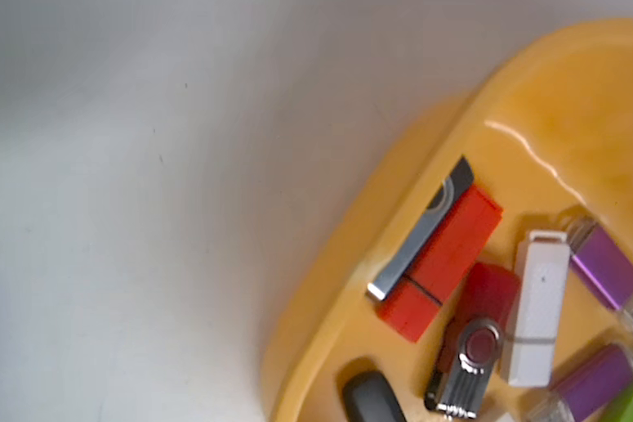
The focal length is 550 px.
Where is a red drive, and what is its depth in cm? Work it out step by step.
Location: (438, 271)
Opposite edges: (395, 329), (490, 198)
Span in the image = √((490 − 395)² + (329 − 198)²) = 162 px
Physical span ≈ 5.3 cm
Depth = focal length × physical span ÷ span in the image = 550 × 5.3 ÷ 162 = 18.0 cm
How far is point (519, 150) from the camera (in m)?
0.196
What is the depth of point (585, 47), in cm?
13.1
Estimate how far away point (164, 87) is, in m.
0.172
